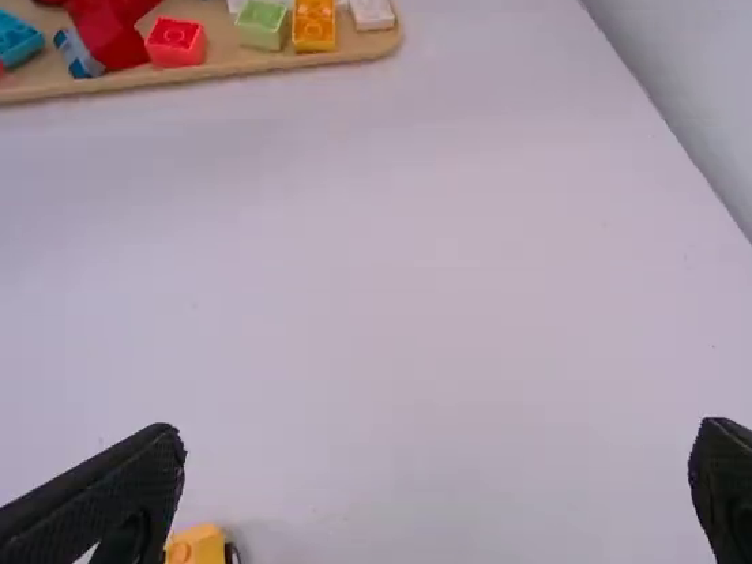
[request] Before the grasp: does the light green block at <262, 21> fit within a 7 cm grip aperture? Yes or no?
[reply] Yes
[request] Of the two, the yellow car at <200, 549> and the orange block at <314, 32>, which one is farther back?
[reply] The orange block
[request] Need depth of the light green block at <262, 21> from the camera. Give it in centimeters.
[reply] 40 cm
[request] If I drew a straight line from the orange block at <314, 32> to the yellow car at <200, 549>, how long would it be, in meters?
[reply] 0.35 m
